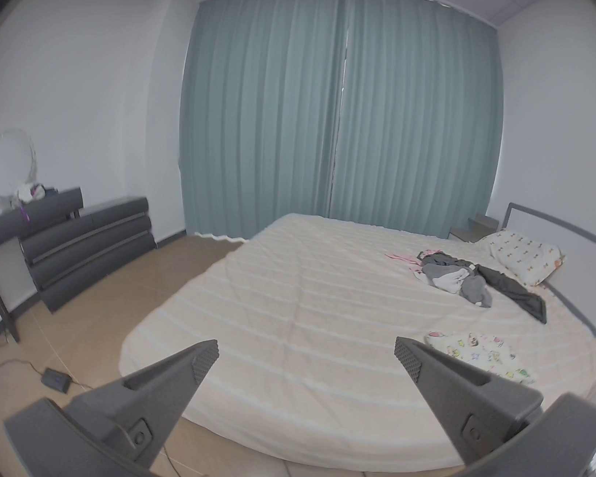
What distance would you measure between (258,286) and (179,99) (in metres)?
2.18

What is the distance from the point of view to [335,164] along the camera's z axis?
1603 mm

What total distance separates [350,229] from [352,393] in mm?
1129

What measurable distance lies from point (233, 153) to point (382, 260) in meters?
1.67

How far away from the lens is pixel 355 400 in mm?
274

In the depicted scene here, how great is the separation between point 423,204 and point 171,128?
2.62m

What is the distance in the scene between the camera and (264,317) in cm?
48.5

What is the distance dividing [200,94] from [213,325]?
2172mm

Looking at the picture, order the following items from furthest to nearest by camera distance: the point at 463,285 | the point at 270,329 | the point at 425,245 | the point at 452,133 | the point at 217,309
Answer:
the point at 452,133, the point at 425,245, the point at 463,285, the point at 217,309, the point at 270,329

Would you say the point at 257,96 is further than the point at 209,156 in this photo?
No

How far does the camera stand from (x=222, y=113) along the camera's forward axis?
63.07 inches

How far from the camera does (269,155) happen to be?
5.582 feet

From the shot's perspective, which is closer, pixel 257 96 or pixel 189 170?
pixel 257 96

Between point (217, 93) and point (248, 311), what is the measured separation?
2047mm

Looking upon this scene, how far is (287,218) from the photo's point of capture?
4.885 feet

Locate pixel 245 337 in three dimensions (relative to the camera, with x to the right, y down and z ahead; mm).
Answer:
(-127, 238, 412)

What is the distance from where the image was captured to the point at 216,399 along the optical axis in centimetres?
26.1

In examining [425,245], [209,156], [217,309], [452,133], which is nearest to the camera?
[217,309]

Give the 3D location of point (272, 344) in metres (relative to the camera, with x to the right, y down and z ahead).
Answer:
(-0.061, 0.246, 0.400)

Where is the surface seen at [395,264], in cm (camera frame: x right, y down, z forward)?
(46.4, 12.0, 83.1)

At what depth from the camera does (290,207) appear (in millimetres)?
1836

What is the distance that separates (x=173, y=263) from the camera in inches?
60.20

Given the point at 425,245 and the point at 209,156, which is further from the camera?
the point at 209,156
